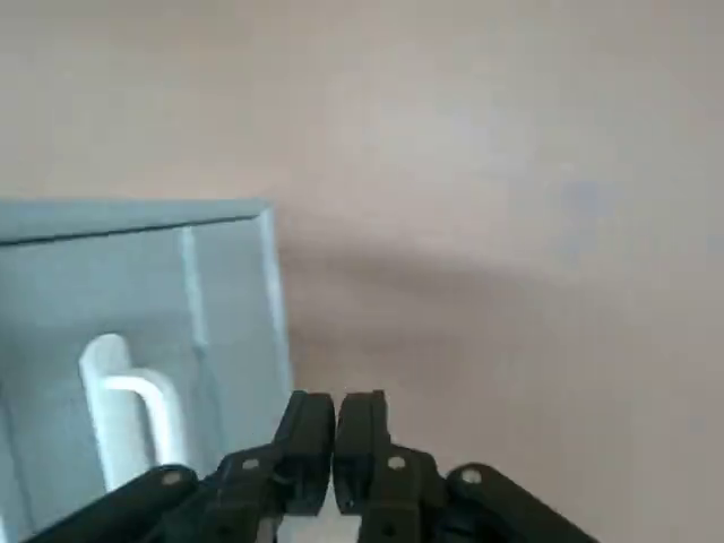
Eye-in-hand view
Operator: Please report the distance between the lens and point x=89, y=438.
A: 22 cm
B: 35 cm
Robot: A
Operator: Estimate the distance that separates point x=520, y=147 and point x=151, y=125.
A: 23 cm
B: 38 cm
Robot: B
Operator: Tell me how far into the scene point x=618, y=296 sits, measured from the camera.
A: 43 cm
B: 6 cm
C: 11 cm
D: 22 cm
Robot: A
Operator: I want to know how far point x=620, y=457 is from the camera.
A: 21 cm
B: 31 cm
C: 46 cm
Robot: C
